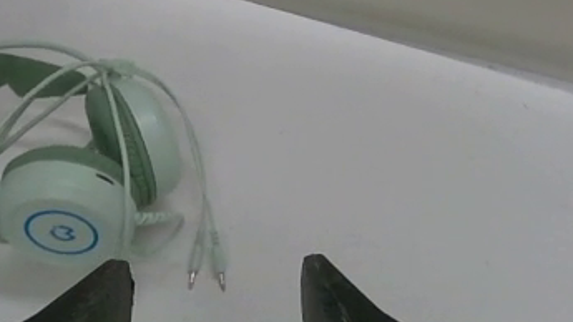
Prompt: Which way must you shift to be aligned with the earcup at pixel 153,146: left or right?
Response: left

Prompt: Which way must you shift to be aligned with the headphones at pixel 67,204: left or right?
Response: left

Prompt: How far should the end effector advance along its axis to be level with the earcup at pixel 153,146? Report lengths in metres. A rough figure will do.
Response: approximately 0.26m

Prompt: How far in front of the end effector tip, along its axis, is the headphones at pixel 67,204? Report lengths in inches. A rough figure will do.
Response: approximately 8in

